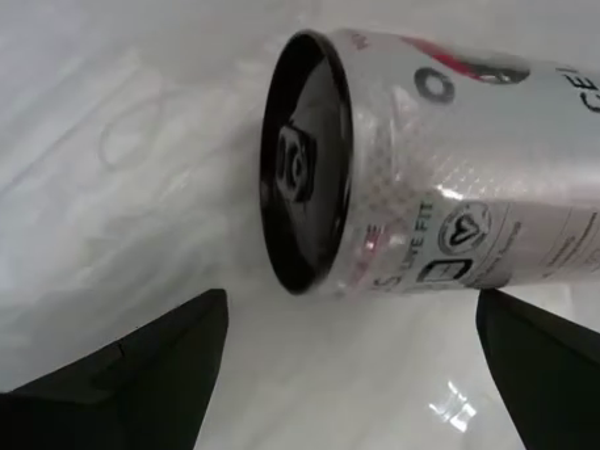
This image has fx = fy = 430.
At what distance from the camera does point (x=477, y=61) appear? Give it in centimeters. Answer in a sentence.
In this image, the depth of point (x=477, y=61) is roughly 8.4 centimeters.
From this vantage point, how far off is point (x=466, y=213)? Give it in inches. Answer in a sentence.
The estimated depth of point (x=466, y=213) from the camera is 2.9 inches.
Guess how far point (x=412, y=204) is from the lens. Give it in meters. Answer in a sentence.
The depth of point (x=412, y=204) is 0.072 meters.
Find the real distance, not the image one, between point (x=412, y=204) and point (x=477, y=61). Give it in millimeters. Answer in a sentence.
Going straight from point (x=412, y=204) to point (x=477, y=61) covers 36 millimeters.
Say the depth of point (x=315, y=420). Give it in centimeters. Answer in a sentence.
Relative to the camera, point (x=315, y=420) sits at a depth of 12.3 centimeters.
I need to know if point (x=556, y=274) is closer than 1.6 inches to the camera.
no
